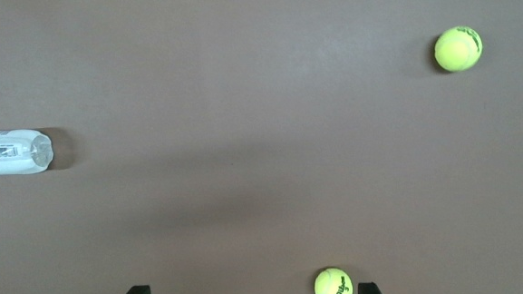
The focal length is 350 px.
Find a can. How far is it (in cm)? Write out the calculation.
Pixel: (18, 153)
Edges: (20, 130), (20, 173)
Span in the image = 173 − 130 = 43 px
Actual span ≈ 7.4 cm
Distance from the camera = focal length × actual span ÷ span in the image = 350 × 7.4 ÷ 43 = 60.2 cm
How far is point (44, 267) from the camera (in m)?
0.68
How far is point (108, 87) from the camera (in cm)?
60.5
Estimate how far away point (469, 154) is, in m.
0.62
